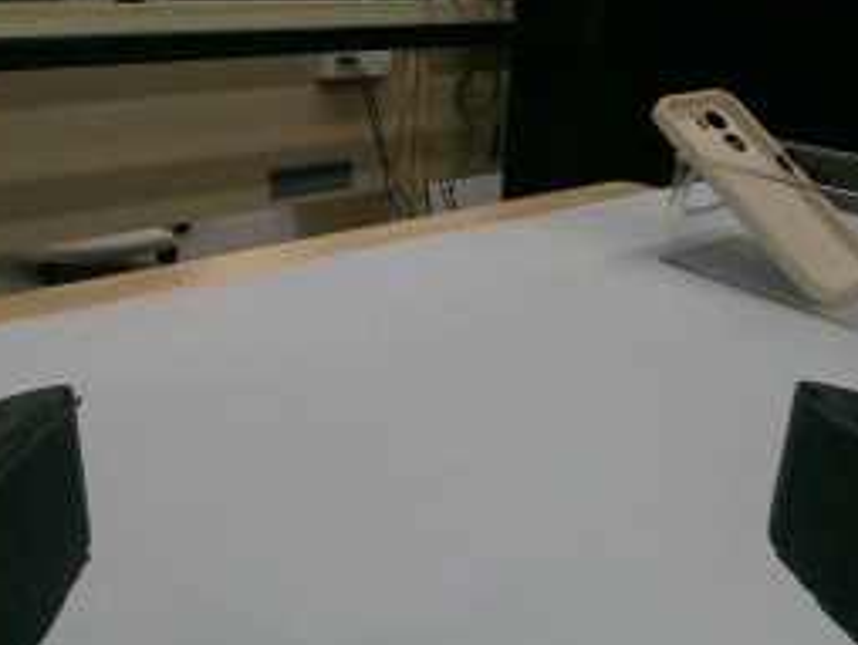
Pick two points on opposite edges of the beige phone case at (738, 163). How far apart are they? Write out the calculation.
Actual span ≈ 17.2 cm
Edge pixels: (675, 94), (855, 292)
Span in the image = √((855 - 675)² + (292 - 94)²) = 268 px
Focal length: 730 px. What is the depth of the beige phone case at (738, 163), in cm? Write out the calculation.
Depth = focal length · actual span / span in the image = 730 · 17.2 / 268 = 46.9 cm
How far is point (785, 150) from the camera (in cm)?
50.0
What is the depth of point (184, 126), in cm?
144.9
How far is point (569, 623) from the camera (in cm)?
22.1
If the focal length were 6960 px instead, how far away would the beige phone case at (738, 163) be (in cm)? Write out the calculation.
Depth = focal length · actual span / span in the image = 6960 · 17.2 / 268 = 446.7 cm
